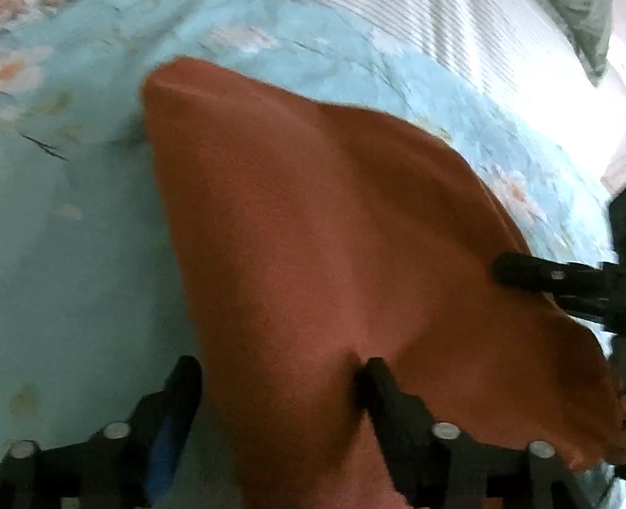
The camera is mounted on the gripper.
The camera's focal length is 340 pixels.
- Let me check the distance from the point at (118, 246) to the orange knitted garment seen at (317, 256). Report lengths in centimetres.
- 9.7 centimetres
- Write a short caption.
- Black robot grippers reach for a rust-colored cloth on a floral bedspread.
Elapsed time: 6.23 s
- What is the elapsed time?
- 6.23 s
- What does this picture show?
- A rust-orange piece of fabric lies on a light blue floral cover, with black gripper fingers at the bottom and right edges.
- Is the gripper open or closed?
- The lower gripper is open
